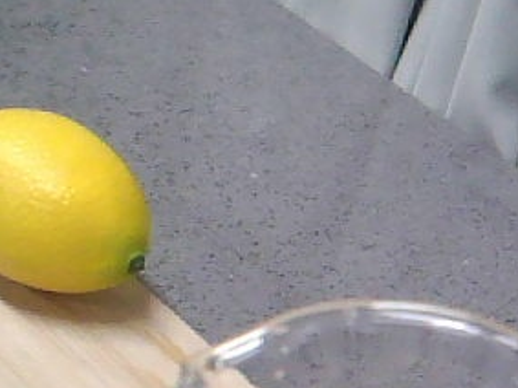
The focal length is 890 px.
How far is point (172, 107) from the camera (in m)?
0.537
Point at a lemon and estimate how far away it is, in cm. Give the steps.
Pixel: (39, 198)
Endpoints: (17, 281), (71, 120)
Size in the image = sqrt((71 - 17)^2 + (281 - 120)^2) = 170 px
Physical size ≈ 6.5 cm
Depth = focal length * physical size / size in the image = 890 * 6.5 / 170 = 34.0 cm
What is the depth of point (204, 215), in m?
0.468
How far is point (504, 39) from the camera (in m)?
0.598
